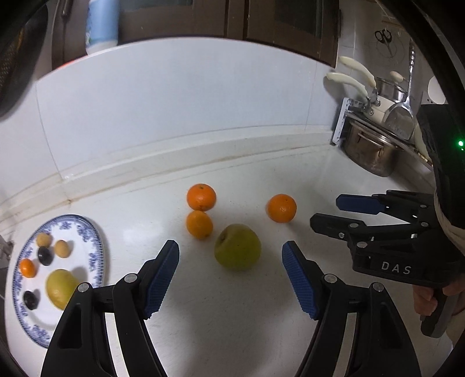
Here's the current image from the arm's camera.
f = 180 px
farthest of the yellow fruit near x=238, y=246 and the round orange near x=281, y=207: the round orange
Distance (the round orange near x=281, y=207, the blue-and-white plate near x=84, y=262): 10.7 inches
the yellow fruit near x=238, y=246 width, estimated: 1.8 inches
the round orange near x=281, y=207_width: 1.6 inches
